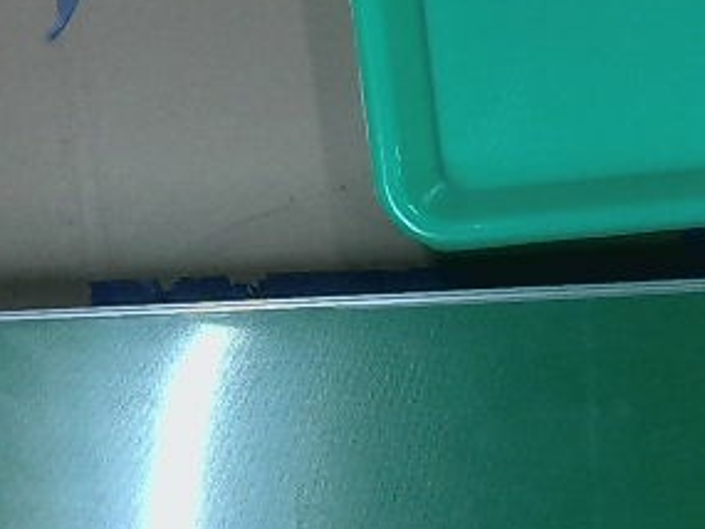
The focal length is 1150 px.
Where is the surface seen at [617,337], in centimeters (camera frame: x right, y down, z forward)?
(8.9, 2.4, 38.1)

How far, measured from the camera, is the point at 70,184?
50.0 cm

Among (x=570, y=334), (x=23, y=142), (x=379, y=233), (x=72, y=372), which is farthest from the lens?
(x=23, y=142)

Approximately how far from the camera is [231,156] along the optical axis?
1.581 feet

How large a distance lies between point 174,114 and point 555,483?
0.22 metres

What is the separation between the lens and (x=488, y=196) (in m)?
0.45

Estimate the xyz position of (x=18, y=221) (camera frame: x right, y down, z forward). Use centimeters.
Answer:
(-13.7, -1.7, 50.7)

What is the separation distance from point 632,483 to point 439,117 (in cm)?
16.2

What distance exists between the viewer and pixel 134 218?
19.49 inches

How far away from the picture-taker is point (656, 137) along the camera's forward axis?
1.432ft

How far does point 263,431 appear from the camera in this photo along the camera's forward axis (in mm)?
415

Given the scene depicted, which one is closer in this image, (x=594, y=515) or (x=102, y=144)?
(x=594, y=515)

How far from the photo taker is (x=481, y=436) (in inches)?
15.61

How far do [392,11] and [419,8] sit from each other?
0.01 m

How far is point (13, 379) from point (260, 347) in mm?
92

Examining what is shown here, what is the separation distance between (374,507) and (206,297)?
0.13 m

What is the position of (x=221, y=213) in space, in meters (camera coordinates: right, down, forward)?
(-0.052, -0.020, 0.486)

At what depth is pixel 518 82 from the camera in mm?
446

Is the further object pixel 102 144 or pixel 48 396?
pixel 102 144

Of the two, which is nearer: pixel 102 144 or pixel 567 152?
pixel 567 152

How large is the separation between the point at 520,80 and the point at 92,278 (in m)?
0.20

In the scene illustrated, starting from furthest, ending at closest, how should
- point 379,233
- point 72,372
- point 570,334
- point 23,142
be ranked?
point 23,142 > point 379,233 > point 72,372 > point 570,334

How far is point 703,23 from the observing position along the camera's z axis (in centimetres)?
42.7
